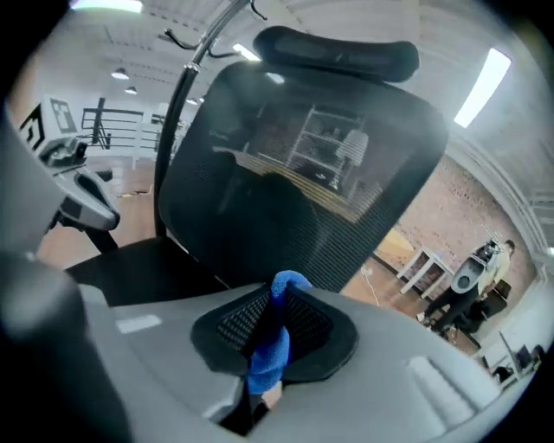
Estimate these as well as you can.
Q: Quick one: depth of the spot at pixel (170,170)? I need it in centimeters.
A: 25.9 centimeters.
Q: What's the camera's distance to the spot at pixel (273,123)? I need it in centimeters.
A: 20.6 centimeters.
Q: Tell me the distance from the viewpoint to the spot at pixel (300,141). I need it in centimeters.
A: 19.2 centimeters.
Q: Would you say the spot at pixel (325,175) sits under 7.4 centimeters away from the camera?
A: No.
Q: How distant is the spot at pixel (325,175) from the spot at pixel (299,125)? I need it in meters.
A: 0.099 meters.
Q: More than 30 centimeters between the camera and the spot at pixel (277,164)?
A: No.
